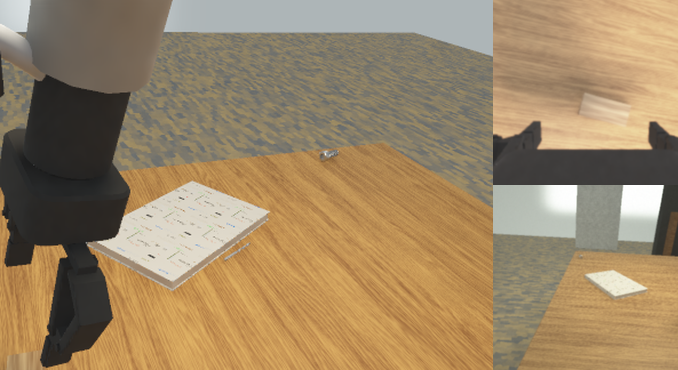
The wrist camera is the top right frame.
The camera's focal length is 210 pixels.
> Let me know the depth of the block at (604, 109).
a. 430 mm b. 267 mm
b
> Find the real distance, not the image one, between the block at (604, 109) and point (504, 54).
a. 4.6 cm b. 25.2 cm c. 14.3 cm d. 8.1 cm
c
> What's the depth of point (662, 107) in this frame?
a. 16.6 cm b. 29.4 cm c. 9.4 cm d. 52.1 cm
b
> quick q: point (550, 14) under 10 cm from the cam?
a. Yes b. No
b
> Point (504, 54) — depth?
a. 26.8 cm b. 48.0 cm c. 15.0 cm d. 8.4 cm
a
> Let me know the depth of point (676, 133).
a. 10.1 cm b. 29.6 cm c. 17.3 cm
b
